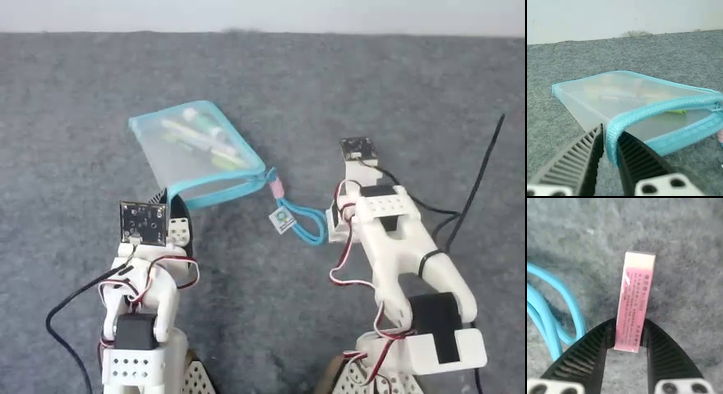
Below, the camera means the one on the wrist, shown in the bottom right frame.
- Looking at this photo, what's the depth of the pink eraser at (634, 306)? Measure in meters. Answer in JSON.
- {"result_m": 0.106}
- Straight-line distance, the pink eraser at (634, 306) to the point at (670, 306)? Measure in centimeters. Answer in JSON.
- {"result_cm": 2.7}
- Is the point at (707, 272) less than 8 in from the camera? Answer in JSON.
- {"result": true}
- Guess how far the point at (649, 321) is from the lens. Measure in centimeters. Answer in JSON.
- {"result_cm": 12.1}
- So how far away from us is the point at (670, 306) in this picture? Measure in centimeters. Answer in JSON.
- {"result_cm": 11.7}
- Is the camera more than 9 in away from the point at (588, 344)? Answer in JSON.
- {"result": false}
